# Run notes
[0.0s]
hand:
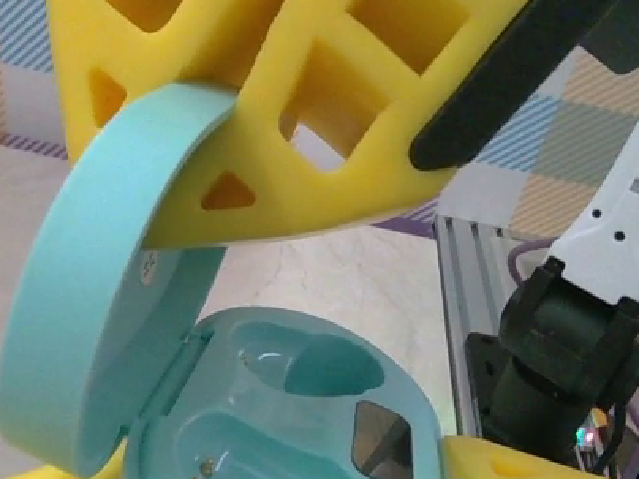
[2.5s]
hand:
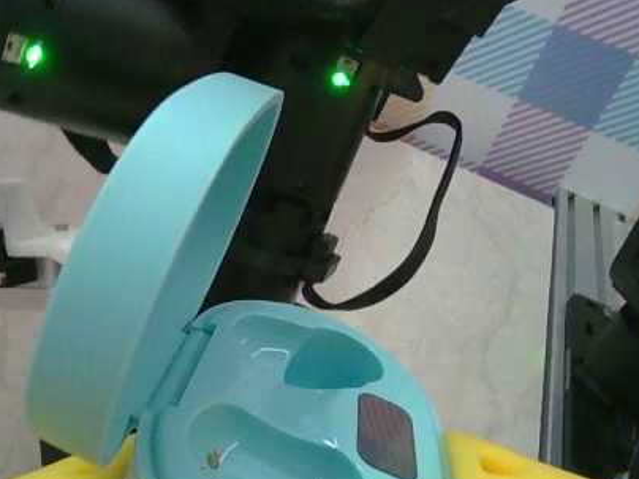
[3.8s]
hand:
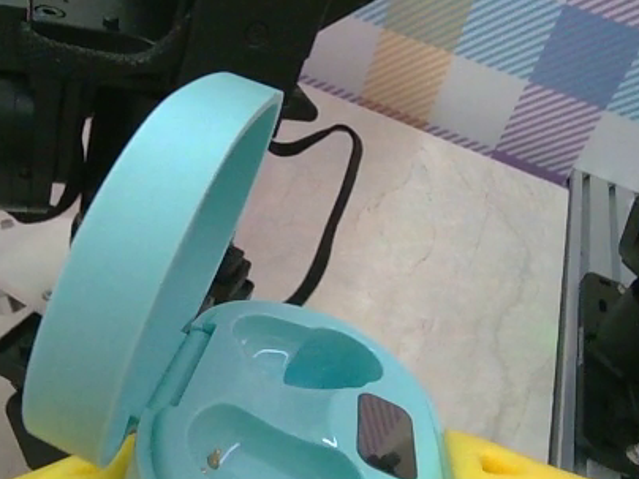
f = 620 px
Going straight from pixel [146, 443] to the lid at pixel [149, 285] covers 0.021 metres.
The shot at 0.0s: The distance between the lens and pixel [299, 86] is 0.069 metres.
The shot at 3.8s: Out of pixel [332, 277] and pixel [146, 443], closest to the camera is pixel [146, 443].
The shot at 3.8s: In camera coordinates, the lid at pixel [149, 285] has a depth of 0.058 metres.
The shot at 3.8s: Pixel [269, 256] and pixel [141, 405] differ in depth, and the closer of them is pixel [141, 405].
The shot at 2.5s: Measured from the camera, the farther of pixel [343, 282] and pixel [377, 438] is pixel [343, 282].
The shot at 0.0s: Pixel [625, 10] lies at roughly 0.103 metres from the camera.
